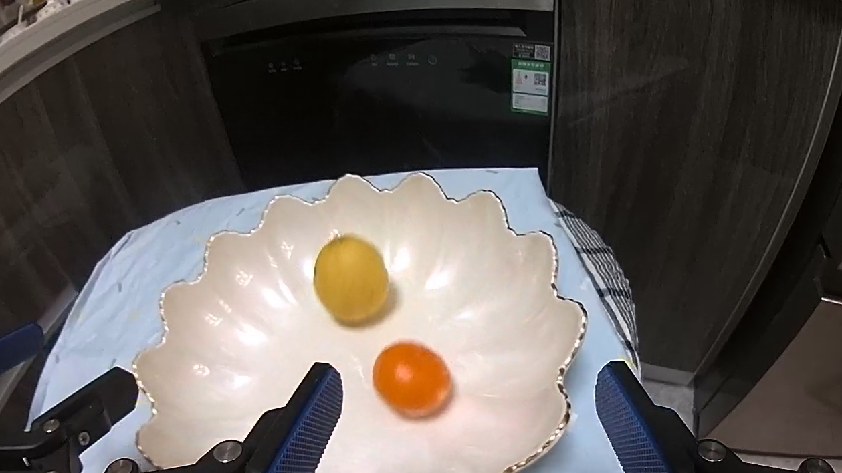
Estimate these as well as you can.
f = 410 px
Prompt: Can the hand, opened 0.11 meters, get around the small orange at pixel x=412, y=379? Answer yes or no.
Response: Yes

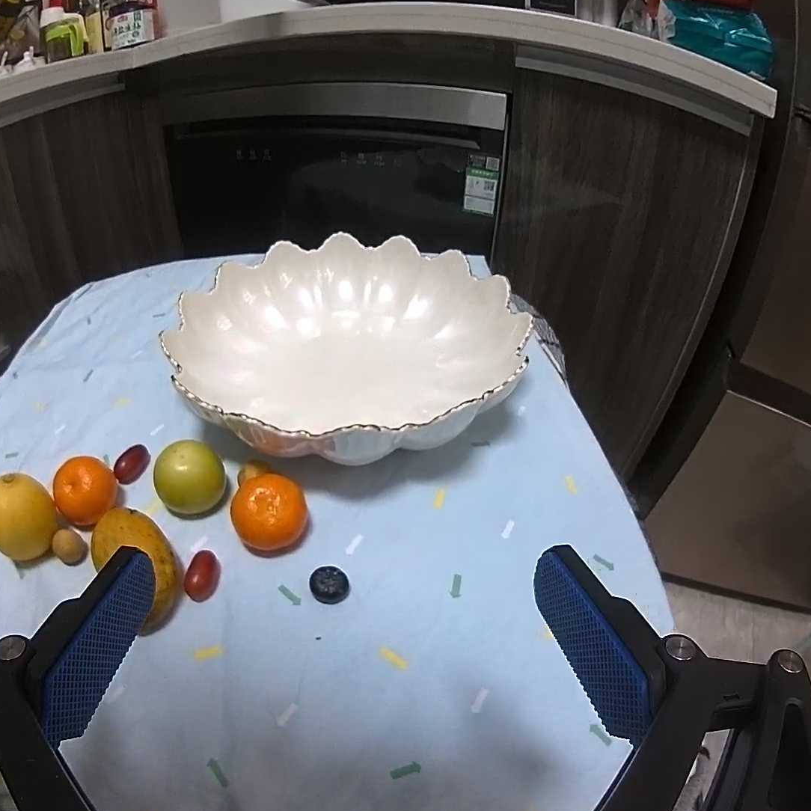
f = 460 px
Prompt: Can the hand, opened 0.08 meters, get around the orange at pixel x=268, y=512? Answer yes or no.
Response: Yes

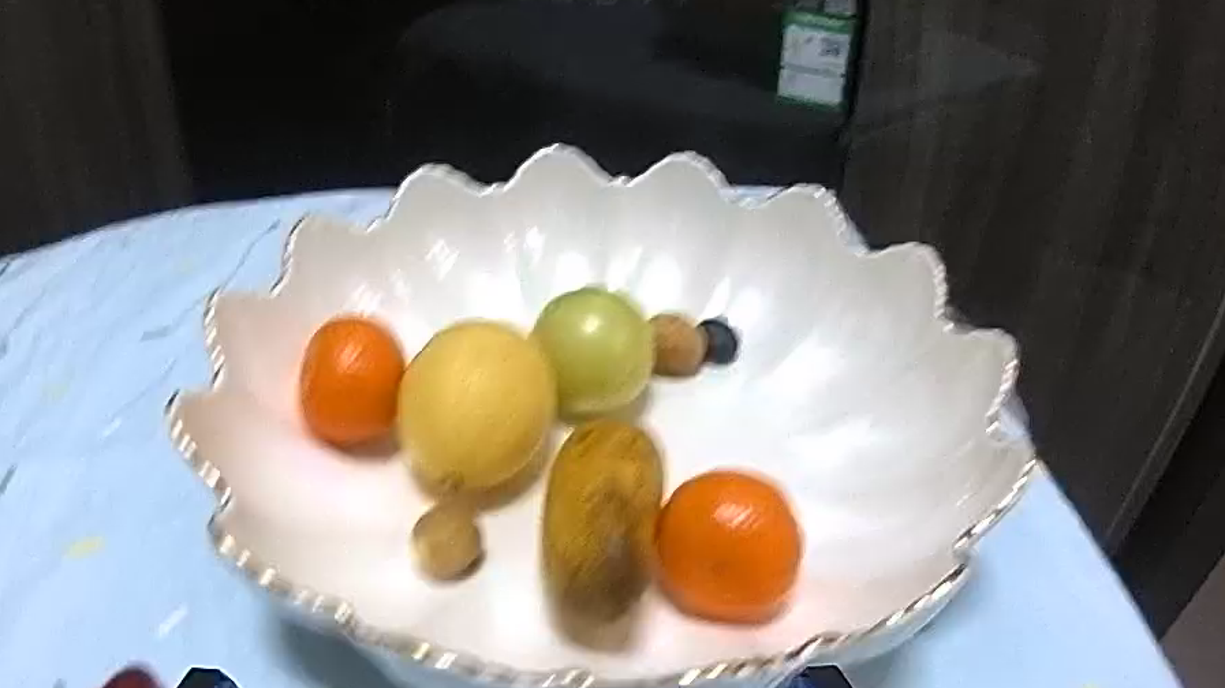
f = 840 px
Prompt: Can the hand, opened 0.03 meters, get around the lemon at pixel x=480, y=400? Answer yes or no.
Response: No

